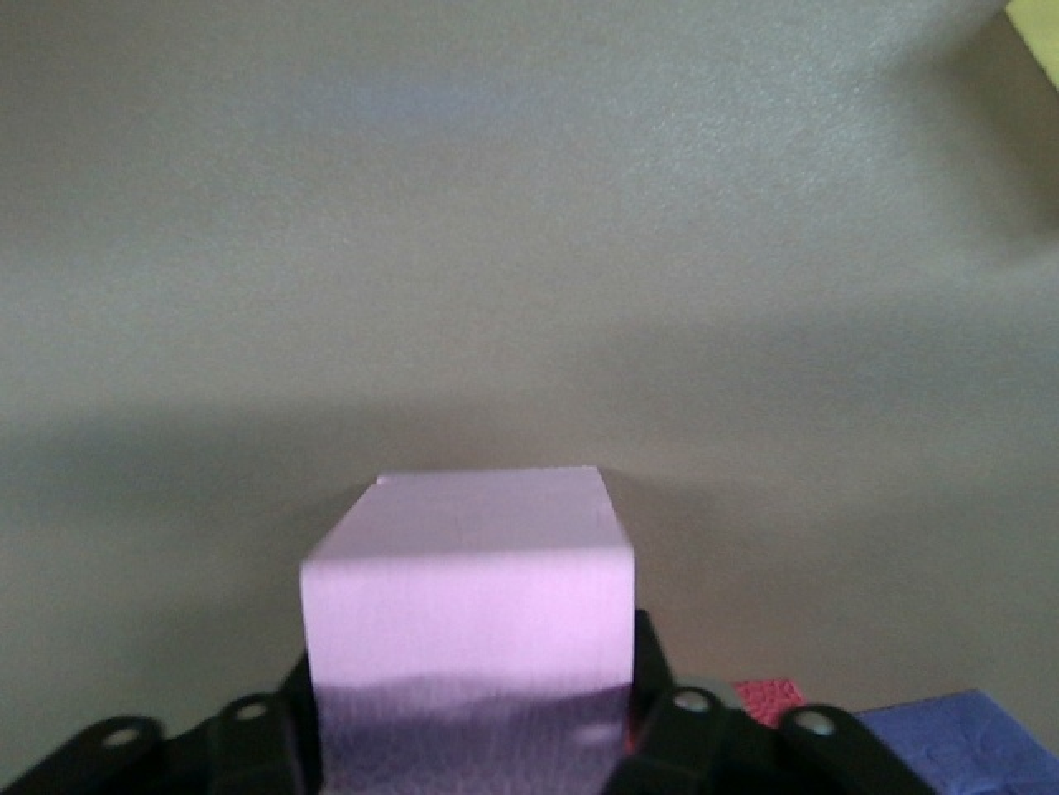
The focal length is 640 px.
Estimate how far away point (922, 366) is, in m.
0.172
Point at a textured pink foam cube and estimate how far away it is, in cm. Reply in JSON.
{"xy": [469, 600], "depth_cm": 11.2}
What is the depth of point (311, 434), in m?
0.176
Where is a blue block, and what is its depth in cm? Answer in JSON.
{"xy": [965, 746], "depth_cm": 17.6}
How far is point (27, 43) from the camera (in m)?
0.158
